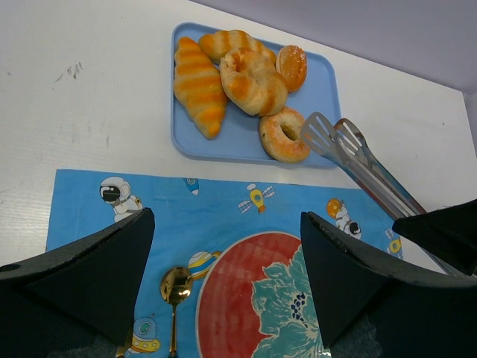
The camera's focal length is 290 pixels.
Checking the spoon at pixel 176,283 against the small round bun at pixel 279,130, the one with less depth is the spoon.
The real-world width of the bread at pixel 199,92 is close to 6.7cm.
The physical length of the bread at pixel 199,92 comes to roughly 12.0cm.
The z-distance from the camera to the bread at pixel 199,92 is 39.8cm.
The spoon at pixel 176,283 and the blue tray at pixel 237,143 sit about 21.8cm from each other.
